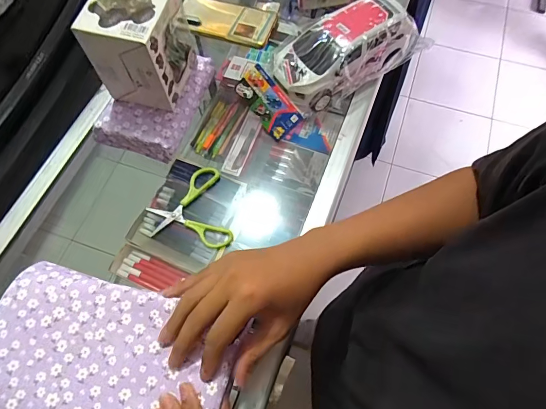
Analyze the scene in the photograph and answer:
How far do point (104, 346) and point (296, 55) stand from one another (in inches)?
15.78

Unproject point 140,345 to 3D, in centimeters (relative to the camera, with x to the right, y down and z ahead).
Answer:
(-12.4, 13.1, 35.0)

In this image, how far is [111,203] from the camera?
73.2 centimetres

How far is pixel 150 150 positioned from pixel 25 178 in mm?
985

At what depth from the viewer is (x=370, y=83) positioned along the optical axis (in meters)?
0.53

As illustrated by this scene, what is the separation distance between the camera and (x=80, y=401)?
0.33 metres

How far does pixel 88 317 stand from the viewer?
14.20 inches

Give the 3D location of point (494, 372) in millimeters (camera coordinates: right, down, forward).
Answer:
(143, 108, 242)

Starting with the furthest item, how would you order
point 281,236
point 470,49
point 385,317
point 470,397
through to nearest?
point 470,49, point 281,236, point 385,317, point 470,397

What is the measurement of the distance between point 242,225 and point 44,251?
0.36 metres

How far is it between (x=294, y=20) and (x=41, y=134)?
0.90m

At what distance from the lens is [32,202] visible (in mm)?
485

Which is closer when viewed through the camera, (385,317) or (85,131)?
(385,317)

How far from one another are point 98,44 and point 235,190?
0.35 meters

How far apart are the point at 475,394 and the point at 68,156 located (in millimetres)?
519

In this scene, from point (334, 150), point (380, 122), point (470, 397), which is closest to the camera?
point (470, 397)

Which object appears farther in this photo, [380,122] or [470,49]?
[470,49]

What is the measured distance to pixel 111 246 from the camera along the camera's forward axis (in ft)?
2.46

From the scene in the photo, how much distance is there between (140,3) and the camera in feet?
1.26

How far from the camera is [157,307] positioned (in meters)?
0.36

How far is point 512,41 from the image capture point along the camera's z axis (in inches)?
72.00

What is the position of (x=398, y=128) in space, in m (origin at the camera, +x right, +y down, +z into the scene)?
(0.577, -0.350, 1.705)

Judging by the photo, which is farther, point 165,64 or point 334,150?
point 334,150
